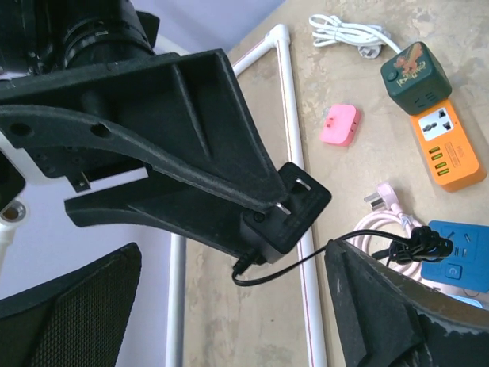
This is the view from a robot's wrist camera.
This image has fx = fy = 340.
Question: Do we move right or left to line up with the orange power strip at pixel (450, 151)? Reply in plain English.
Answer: From what I can see, right.

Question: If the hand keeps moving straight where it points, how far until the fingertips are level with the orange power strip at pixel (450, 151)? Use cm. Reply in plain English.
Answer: About 22.0 cm.

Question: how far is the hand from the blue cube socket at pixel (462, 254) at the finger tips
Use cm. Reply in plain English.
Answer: Estimated at 25.7 cm.

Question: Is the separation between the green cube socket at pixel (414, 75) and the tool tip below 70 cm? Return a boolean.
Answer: true

